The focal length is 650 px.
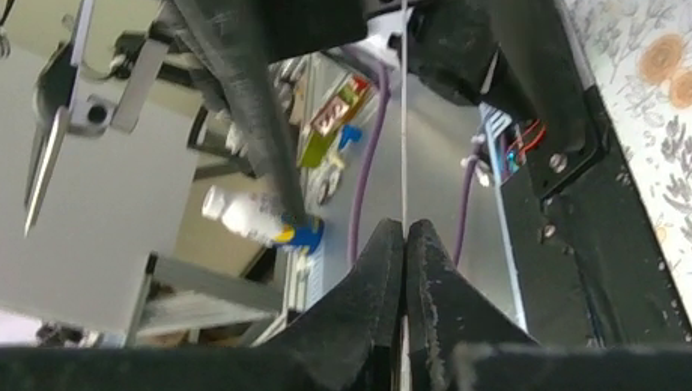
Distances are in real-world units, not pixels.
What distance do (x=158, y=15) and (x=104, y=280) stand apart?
5.265 ft

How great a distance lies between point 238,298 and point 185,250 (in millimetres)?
304

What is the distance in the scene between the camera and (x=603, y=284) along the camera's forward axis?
1.393 feet

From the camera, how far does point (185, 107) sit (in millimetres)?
2506

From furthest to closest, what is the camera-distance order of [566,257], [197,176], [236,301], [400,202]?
1. [197,176]
2. [236,301]
3. [400,202]
4. [566,257]

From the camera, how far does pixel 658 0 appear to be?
468 mm

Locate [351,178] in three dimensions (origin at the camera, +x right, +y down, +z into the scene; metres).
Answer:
(0.009, -0.024, 0.894)

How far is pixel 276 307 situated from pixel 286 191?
247.6cm

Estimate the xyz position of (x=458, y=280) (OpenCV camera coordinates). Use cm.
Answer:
(1.8, 1.3, 10.1)

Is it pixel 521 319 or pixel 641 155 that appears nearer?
pixel 641 155

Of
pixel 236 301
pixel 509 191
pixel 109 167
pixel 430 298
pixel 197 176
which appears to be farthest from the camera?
pixel 197 176

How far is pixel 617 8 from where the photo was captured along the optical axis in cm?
50.8

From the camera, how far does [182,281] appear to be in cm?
246.5

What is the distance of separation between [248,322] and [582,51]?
2360mm

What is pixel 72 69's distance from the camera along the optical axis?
694mm

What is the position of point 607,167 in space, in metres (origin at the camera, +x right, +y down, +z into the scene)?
(0.191, -0.020, 0.459)

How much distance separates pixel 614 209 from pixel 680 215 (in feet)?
0.181

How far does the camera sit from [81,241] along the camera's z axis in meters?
2.251

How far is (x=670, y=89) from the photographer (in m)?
0.430

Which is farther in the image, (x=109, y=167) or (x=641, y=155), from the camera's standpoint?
(x=109, y=167)

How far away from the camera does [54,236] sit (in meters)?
2.219

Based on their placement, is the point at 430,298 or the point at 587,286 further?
the point at 587,286

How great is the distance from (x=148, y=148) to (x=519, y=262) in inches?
84.86
